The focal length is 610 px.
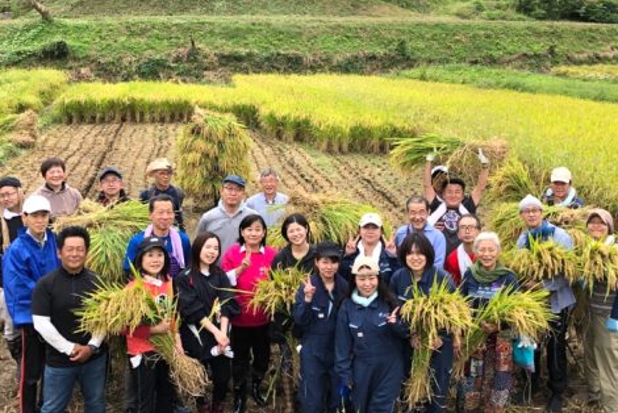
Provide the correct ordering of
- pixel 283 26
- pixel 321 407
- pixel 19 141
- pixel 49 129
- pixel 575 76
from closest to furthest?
pixel 321 407, pixel 19 141, pixel 49 129, pixel 575 76, pixel 283 26

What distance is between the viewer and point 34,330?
4110mm

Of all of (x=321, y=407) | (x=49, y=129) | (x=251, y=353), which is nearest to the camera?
(x=321, y=407)

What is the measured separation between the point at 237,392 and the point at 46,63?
27.3 metres

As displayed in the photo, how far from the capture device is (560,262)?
4.17 metres

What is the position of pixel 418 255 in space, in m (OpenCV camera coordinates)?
(0.69, 0.31, 3.82)

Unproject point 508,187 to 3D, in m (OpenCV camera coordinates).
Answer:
(2.48, -0.24, 7.55)

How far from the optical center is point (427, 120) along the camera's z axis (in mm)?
13165

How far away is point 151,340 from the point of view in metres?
3.79

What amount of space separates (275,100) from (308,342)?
43.3ft

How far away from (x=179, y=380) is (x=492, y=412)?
2.04 metres

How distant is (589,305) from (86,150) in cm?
1160

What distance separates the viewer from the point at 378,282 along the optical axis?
375 centimetres

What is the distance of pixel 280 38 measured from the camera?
32.3m

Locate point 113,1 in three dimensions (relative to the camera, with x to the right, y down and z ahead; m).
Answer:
(-11.45, -12.02, 36.66)

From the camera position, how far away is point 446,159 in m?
9.39

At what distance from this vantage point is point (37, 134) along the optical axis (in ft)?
48.1

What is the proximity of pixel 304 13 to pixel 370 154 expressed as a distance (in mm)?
27202

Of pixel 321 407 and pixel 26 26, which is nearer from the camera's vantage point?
pixel 321 407

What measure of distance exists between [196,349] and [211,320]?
0.21 metres

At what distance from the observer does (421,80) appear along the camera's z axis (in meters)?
26.3

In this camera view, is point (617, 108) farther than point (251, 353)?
Yes
